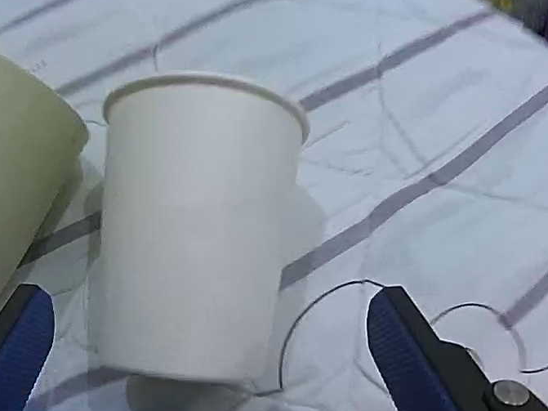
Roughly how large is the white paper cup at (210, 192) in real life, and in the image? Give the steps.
True span ≈ 8.8 cm
Endpoints: (196, 382), (219, 75)
Span in the image = √((219 − 196)² + (382 − 75)²) = 308 px
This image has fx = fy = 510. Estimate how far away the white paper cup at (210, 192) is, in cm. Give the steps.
Depth = focal length × true span / span in the image = 510 × 8.8 / 308 = 14.6 cm
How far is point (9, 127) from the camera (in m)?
0.15
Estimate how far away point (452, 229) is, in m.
0.19
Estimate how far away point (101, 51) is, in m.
0.24
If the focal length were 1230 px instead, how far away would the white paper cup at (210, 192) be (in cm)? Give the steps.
Depth = focal length × true span / span in the image = 1230 × 8.8 / 308 = 35.1 cm
